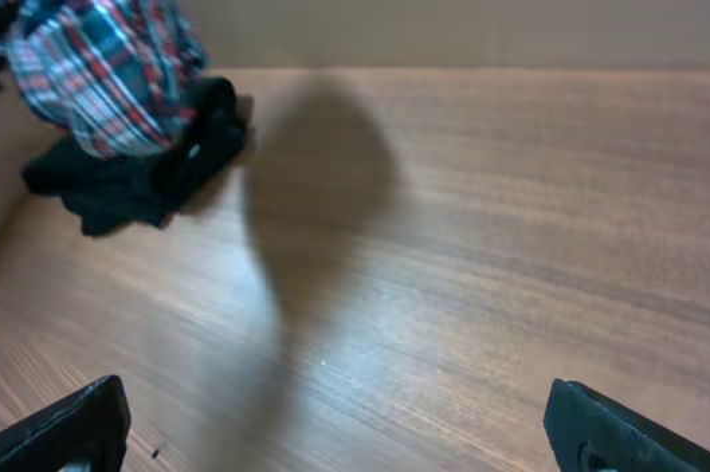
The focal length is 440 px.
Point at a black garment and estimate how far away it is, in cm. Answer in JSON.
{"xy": [120, 189], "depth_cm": 60.2}
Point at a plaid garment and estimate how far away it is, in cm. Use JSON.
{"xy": [105, 55], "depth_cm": 32.2}
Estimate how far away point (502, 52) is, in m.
0.463
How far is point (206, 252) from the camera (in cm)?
54.9
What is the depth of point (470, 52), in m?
0.481
